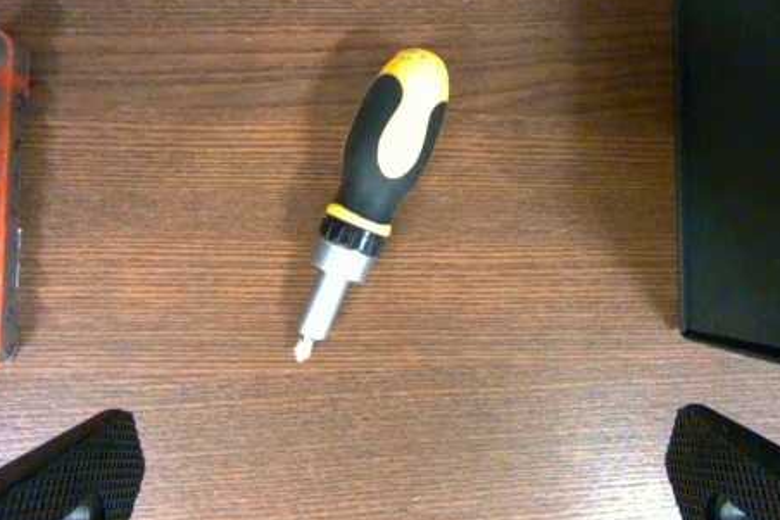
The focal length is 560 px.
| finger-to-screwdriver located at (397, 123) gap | 12 cm |
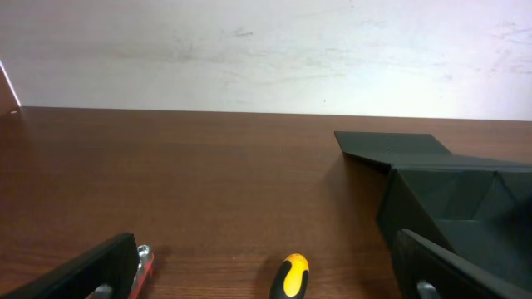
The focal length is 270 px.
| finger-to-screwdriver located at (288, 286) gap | 16 cm |
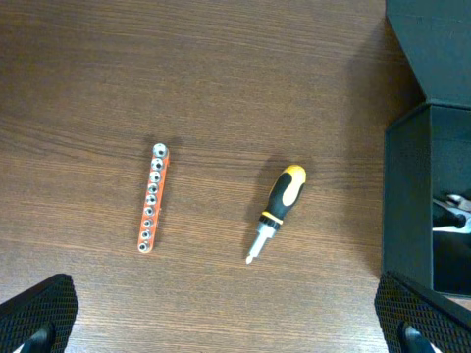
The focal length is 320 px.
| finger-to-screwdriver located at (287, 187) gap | 26 cm |
